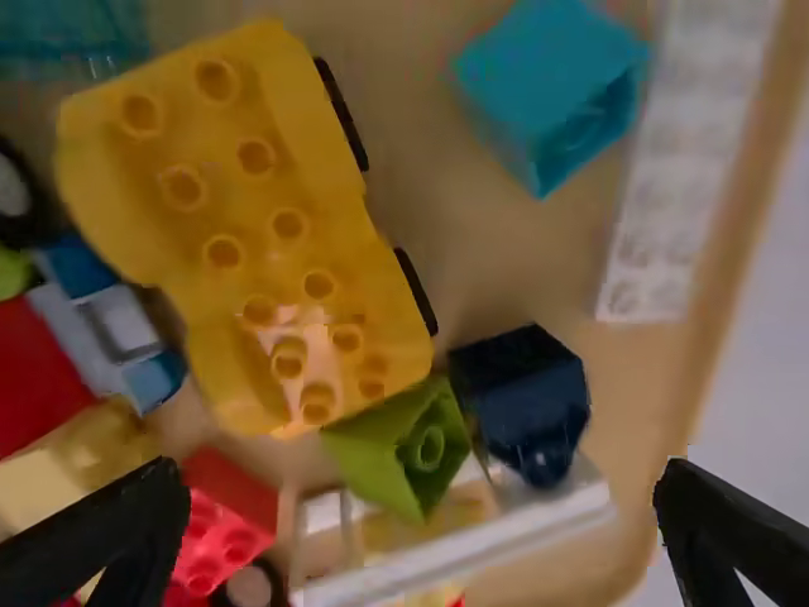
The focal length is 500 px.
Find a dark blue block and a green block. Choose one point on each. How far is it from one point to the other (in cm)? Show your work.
Dark blue block: at (521, 395), depth ≈ 14.0 cm
Green block: at (407, 449), depth ≈ 14.7 cm
Gap across the image ≈ 3.7 cm
Depth gap = 14.7 - 14.0 = 0.7 cm
Straight-line distance = √(gap across the image² + depth gap²) = √(3.7² + 0.7²) = 3.8 cm
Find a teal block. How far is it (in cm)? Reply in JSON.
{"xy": [554, 89], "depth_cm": 11.9}
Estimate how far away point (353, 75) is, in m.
0.129
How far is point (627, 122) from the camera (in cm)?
13.2
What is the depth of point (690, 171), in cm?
15.2
